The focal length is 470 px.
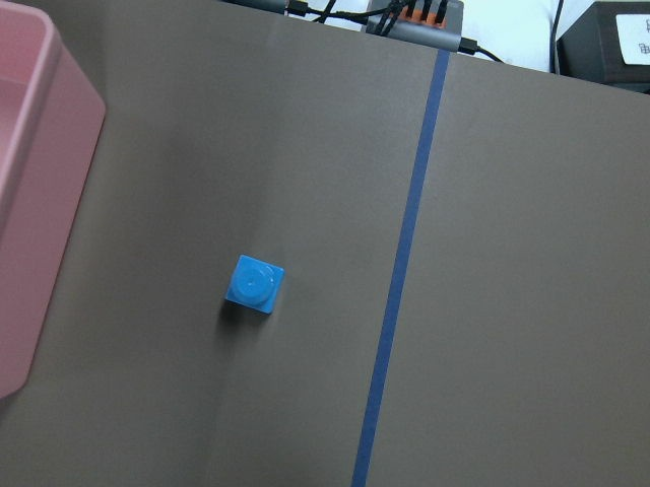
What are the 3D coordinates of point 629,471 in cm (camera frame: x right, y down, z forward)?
(22.6, 17.1, 34.7)

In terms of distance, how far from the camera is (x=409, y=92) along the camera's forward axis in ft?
1.242

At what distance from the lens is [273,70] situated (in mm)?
375

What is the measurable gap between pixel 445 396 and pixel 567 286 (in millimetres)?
128

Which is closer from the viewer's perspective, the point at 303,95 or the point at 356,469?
the point at 356,469

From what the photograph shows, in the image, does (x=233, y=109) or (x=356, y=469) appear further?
(x=233, y=109)

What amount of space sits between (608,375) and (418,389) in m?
0.147

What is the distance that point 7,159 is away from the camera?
253 mm

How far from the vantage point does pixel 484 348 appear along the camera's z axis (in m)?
0.354

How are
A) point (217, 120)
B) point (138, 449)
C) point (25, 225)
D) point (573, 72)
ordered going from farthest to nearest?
point (573, 72) > point (217, 120) > point (138, 449) > point (25, 225)

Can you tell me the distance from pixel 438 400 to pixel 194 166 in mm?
254

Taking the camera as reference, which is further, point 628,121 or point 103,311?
point 628,121

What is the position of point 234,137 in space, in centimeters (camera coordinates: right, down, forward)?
(-7.2, -8.1, 36.5)

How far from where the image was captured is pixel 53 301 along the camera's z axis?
0.340 meters

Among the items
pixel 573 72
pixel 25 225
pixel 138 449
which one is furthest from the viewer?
pixel 573 72

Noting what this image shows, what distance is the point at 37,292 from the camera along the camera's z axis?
316 mm

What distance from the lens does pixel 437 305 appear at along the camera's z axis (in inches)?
14.02

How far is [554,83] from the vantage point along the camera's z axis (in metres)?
0.387

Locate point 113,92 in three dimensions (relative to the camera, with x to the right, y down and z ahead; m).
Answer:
(-0.166, -0.116, 0.365)

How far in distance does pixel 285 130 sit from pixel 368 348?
0.179 meters

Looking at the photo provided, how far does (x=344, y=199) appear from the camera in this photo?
363 millimetres

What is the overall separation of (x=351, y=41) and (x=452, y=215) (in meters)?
0.163

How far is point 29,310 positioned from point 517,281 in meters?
0.349
